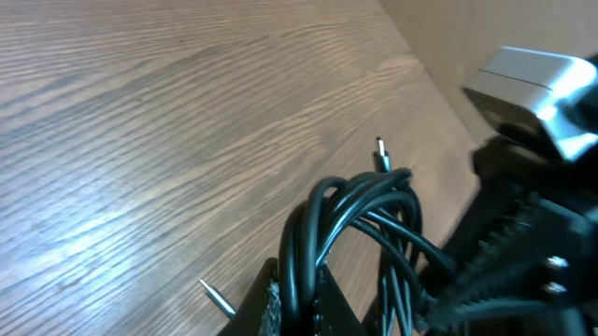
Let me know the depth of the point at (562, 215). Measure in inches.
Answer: 5.1 in, roughly.
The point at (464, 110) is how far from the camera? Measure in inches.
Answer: Looks like 31.5 in.
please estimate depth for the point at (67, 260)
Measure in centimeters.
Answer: Approximately 21.0 cm.
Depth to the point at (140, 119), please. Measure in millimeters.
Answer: Close to 282 mm.
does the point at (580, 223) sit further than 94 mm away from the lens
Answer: yes
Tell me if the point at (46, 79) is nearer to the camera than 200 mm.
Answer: no
